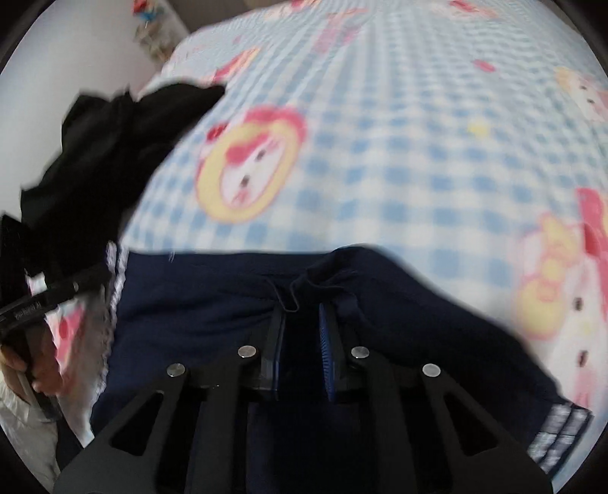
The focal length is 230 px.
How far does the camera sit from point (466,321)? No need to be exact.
~0.09 m
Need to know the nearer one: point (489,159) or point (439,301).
Point (439,301)
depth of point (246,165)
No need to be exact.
~0.18 m
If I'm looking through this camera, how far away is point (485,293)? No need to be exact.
~0.09 m
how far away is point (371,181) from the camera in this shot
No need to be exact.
~0.14 m
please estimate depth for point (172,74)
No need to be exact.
~0.62 m
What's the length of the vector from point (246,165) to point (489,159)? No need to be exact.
~0.19 m
